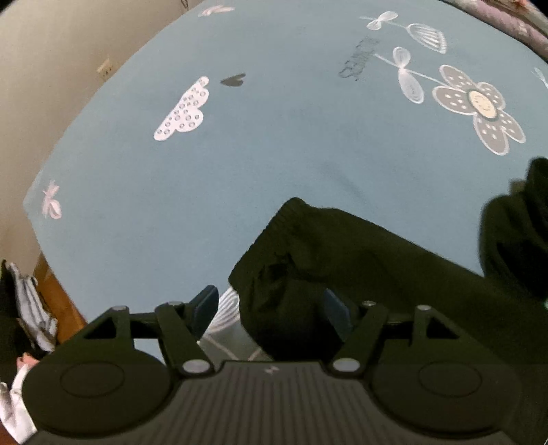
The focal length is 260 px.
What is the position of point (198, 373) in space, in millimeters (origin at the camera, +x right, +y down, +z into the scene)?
(-19, 36, 56)

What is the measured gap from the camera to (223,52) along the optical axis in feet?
1.12

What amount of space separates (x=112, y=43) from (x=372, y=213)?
1187 mm

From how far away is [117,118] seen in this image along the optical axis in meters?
0.34

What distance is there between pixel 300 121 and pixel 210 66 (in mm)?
196

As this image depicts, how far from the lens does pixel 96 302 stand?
24.7 cm

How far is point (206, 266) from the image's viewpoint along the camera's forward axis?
23.8 centimetres

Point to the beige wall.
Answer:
[68, 51]

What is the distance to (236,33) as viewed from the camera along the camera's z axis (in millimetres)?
359

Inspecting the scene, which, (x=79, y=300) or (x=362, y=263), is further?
(x=79, y=300)

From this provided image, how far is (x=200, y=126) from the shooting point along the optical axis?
0.961ft

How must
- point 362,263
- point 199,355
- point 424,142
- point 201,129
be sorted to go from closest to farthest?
point 199,355
point 362,263
point 424,142
point 201,129

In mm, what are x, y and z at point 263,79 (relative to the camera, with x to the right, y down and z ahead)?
(-12, -203, 301)

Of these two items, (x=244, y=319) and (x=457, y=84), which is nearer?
(x=244, y=319)

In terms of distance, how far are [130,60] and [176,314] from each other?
59.8 centimetres

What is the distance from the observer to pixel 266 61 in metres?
0.31

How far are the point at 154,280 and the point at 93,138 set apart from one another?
0.973 feet

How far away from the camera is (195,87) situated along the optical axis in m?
0.32
